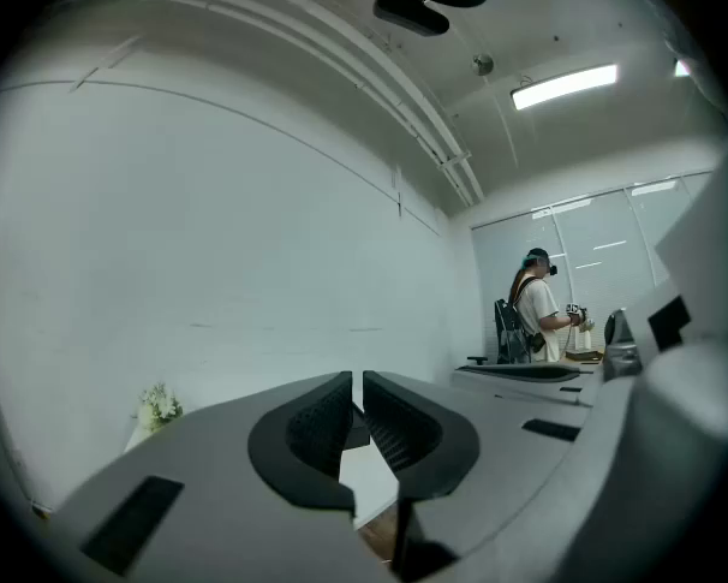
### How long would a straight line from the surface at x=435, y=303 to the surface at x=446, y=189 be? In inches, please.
roughly 85.9 inches

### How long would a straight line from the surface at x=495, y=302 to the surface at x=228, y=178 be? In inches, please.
roughly 69.9 inches

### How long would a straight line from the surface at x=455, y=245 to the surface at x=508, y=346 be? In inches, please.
roughly 72.3 inches

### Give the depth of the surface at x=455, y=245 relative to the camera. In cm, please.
Around 253.4 centimeters.

